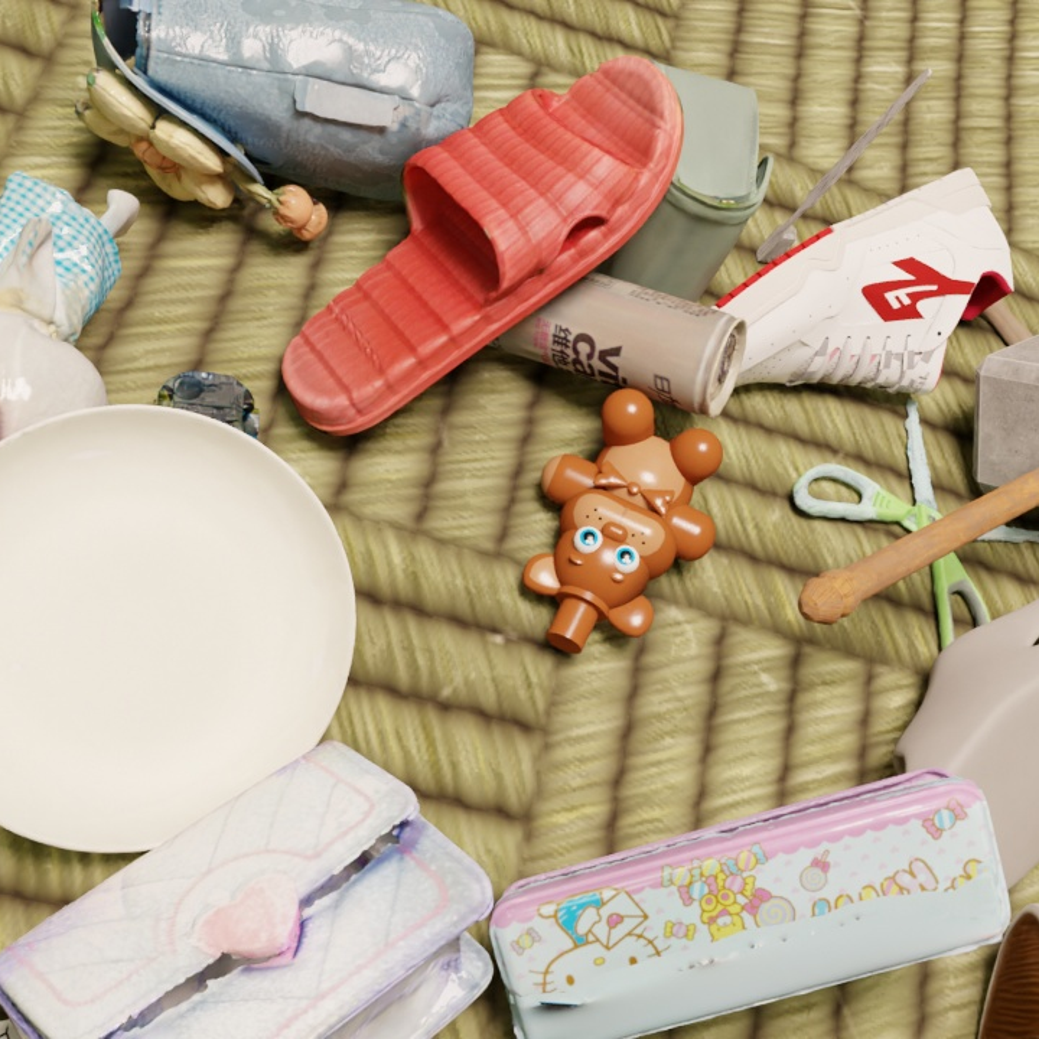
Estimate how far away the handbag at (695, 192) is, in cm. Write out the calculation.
Opposite edges: (724, 80), (666, 293)
Physical size across the view ≈ 12.1 cm
Size in pixels = sqrt((724 - 666)^2 + (293 - 80)^2) = 221 px
Focal length ≈ 1320 px
Distance from the camera = focal length * physical size / size in pixels = 1320 * 12.1 / 221 = 72.3 cm
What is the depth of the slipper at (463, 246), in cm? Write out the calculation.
Opposite edges: (281, 370), (675, 90)
Physical size across the view ≈ 23.5 cm
Size in pixels = sqrt((675 - 281)^2 + (370 - 90)^2) = 483 px
Distance from the camera = focal length * physical size / size in pixels = 1320 * 23.5 / 483 = 64.2 cm
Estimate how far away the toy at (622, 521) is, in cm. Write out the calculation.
Opposite edges: (712, 432), (548, 643)
Physical size across the view ≈ 13.3 cm
Size in pixels = sqrt((712 - 548)^2 + (643 - 432)^2) = 267 px
Distance from the camera = focal length * physical size / size in pixels = 1320 * 13.3 / 267 = 65.8 cm
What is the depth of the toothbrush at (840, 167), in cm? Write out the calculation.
Opposite edges: (931, 75), (760, 263)
Physical size across the view ≈ 14.0 cm
Size in pixels = sqrt((931 - 760)^2 + (263 - 75)^2) = 254 px
Distance from the camera = focal length * physical size / size in pixels = 1320 * 14.0 / 254 = 72.8 cm
